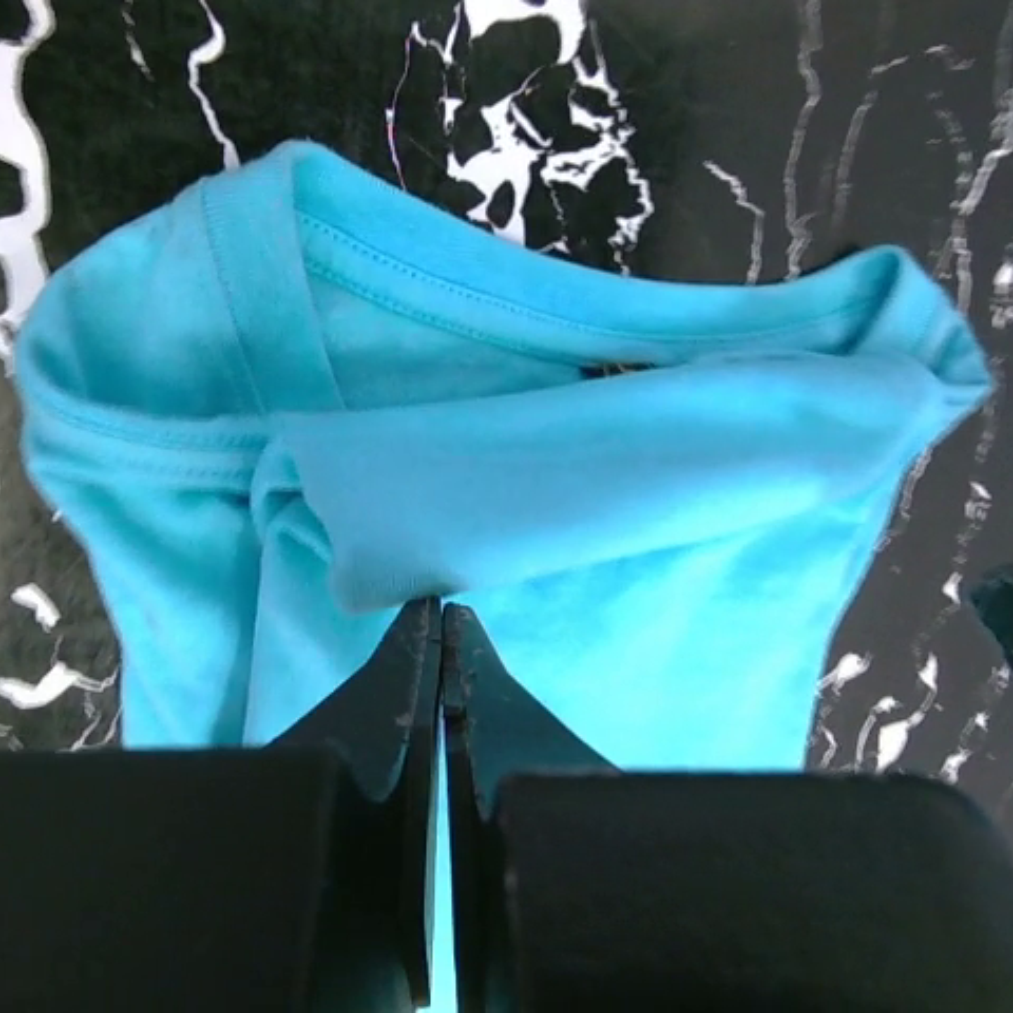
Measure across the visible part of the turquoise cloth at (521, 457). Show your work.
Actual size ≈ 20.0 cm
Edge pixels: (23, 436), (904, 474)
Size in the image = √((904 − 23)² + (474 − 436)²) = 882 px
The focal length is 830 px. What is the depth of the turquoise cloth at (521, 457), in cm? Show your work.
Distance = focal length × actual size / size in the image = 830 × 20.0 / 882 = 18.8 cm
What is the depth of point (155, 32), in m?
0.149
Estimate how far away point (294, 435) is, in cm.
15.6
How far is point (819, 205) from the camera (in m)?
0.210
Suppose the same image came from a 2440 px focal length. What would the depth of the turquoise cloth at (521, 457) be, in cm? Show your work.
Distance = focal length × actual size / size in the image = 2440 × 20.0 / 882 = 55.3 cm
